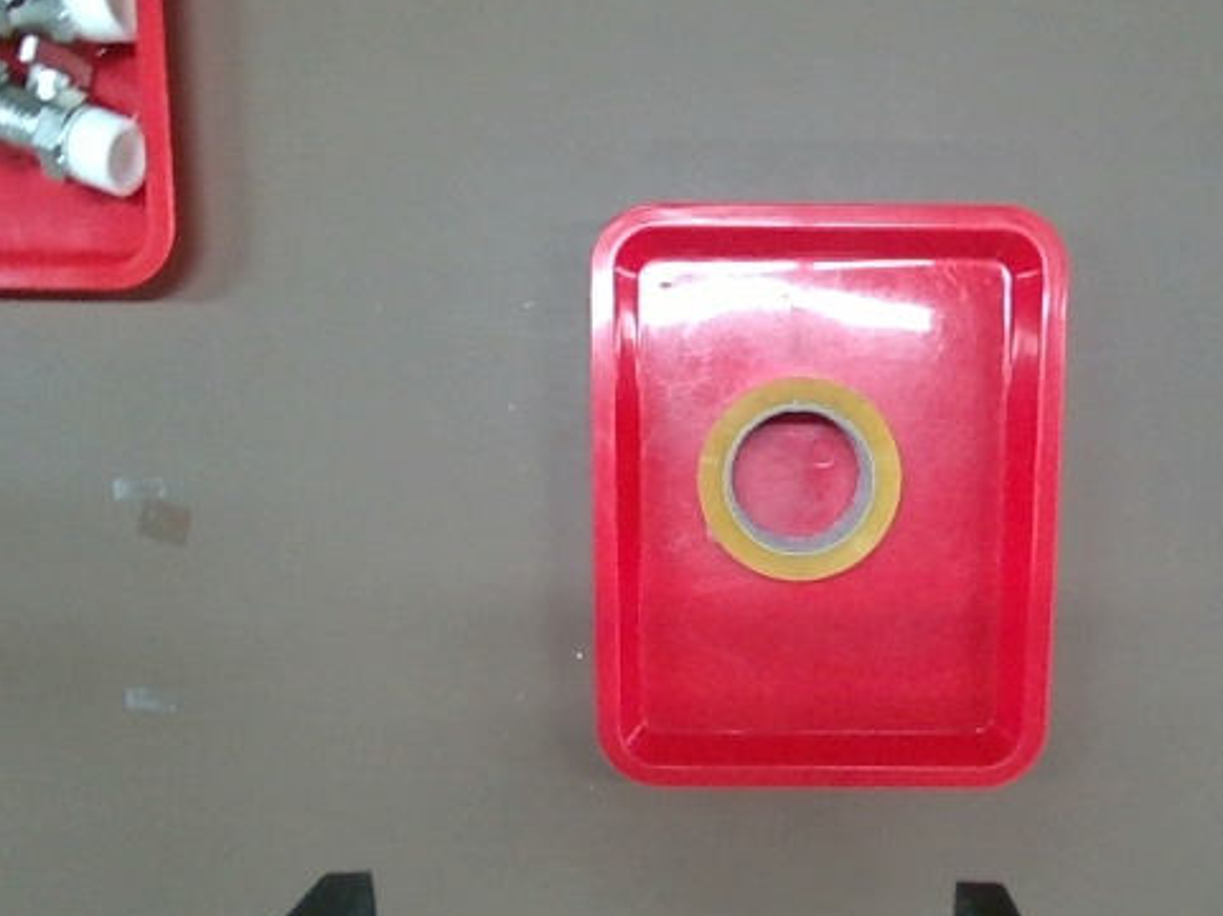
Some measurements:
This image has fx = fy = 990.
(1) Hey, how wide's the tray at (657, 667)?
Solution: about 0.261 m
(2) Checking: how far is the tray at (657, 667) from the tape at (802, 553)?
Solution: about 0.113 m
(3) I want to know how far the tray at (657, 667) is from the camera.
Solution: about 0.596 m
